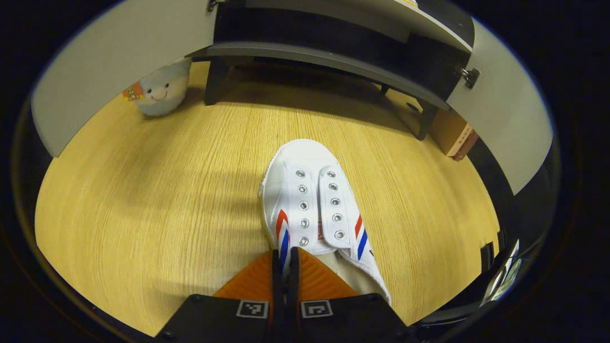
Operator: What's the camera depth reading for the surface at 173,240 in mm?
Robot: 147 millimeters
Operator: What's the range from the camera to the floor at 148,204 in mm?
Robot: 161 millimeters
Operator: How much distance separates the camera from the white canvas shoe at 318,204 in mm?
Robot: 177 millimeters
